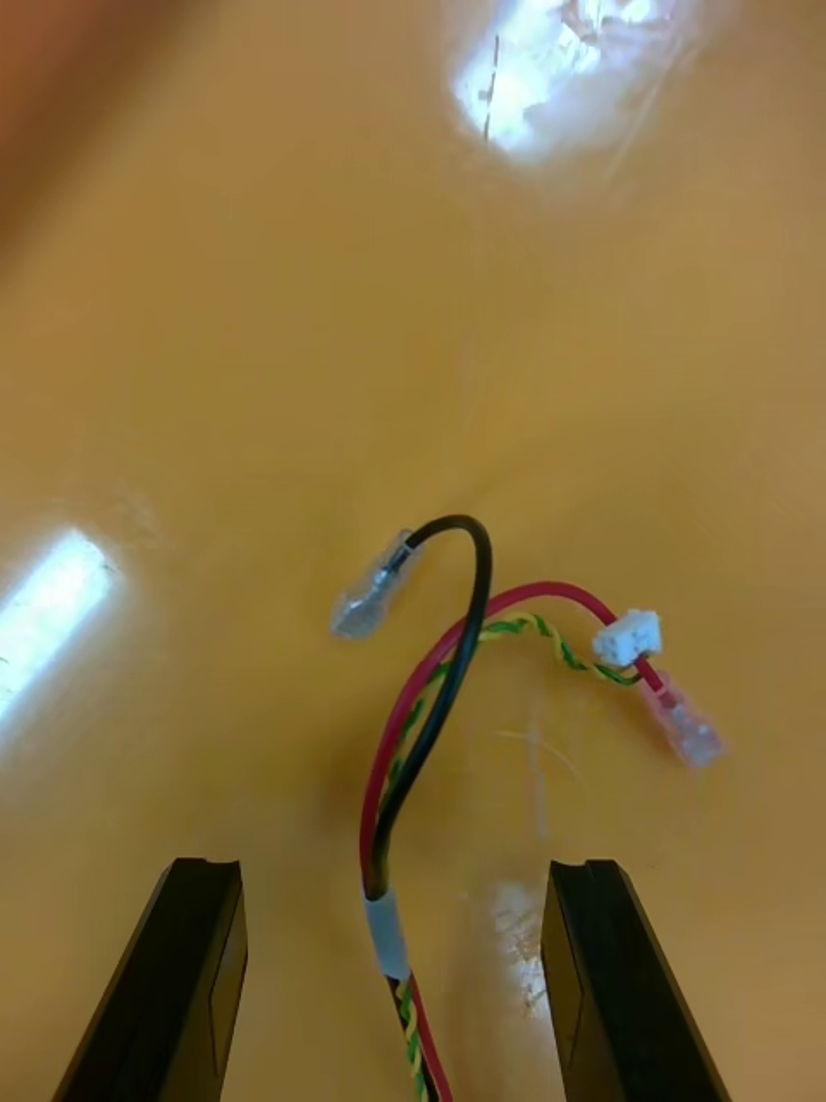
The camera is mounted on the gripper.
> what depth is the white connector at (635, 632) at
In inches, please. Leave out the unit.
4
